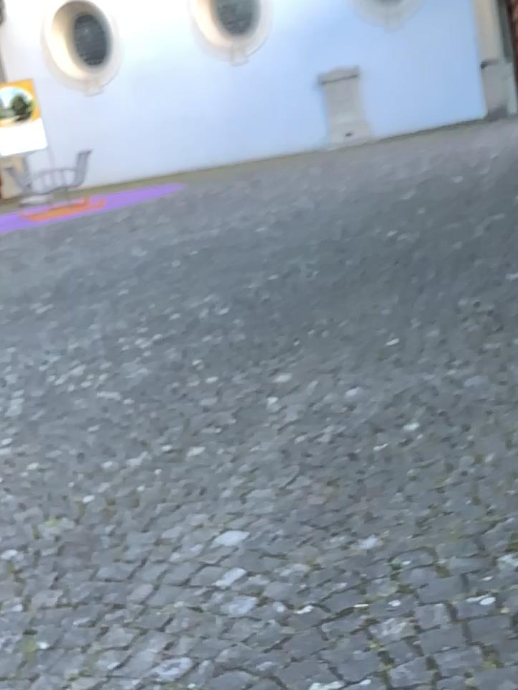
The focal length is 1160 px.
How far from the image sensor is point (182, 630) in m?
2.81

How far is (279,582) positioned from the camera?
2.94 meters

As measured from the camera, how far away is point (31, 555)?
3.57 m

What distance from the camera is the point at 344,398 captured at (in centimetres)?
443

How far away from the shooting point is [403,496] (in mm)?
3312

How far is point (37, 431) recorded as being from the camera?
4.97 metres

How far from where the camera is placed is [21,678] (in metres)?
2.78

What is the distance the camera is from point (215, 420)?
14.8ft

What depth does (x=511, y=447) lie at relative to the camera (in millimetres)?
3490
